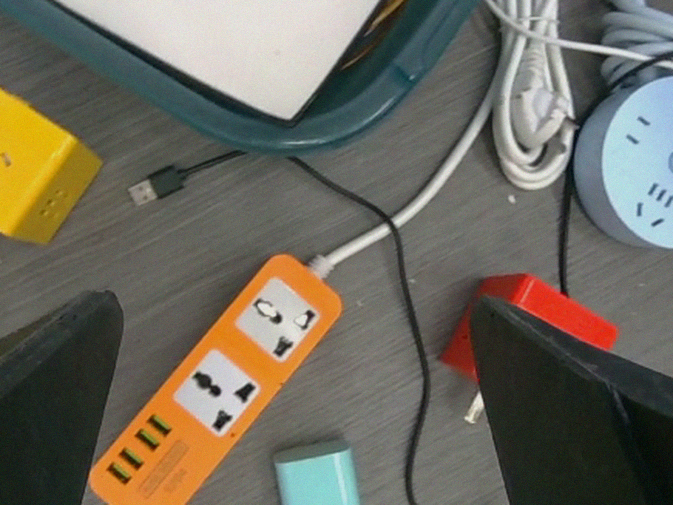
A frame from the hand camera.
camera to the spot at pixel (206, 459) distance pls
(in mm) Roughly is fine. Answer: approximately 313 mm
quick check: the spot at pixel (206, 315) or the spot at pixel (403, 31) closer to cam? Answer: the spot at pixel (403, 31)
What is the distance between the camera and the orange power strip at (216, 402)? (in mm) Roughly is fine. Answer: approximately 316 mm
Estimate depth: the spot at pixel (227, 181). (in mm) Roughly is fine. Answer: approximately 355 mm
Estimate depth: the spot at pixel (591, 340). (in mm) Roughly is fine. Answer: approximately 312 mm
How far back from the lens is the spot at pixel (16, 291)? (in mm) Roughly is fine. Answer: approximately 336 mm
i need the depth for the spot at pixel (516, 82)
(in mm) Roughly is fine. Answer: approximately 354 mm
